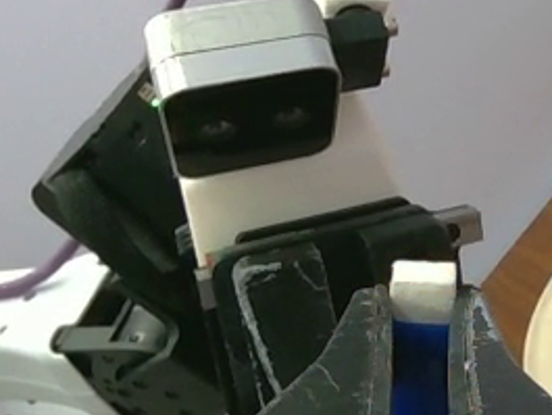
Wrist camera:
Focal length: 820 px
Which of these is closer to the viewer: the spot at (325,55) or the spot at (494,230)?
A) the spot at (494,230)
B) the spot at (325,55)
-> B) the spot at (325,55)
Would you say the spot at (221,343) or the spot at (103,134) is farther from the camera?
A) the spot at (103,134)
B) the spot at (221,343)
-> A) the spot at (103,134)
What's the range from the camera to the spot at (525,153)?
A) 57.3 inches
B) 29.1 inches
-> B) 29.1 inches
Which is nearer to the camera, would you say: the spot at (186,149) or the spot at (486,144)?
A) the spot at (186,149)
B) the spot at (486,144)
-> A) the spot at (186,149)
